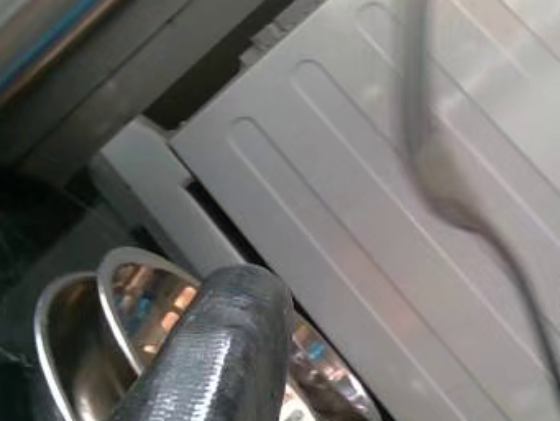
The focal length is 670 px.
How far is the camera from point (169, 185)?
610mm

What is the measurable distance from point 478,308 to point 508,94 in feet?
0.64

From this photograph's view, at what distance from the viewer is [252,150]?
60.9 cm

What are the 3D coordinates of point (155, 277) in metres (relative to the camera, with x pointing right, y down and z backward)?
(-0.054, 0.030, -0.294)

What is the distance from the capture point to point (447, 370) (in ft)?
1.80

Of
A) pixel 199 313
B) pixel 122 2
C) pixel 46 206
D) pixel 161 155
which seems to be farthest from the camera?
pixel 161 155

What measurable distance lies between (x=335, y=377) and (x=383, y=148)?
209mm

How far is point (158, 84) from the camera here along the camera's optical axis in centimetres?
39.0

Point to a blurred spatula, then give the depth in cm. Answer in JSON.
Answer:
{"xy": [424, 115], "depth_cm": 58.6}

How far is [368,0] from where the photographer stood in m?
0.61

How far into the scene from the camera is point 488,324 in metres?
0.55

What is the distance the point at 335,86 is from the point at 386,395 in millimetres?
283

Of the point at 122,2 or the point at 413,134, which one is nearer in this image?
the point at 122,2

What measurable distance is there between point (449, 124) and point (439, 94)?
2.9cm

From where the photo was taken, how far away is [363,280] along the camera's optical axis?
573 millimetres

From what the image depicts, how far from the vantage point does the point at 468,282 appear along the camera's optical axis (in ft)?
1.83

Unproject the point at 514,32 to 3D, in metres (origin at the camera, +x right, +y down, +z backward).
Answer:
(0.214, -0.163, -0.579)

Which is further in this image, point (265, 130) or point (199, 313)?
point (265, 130)
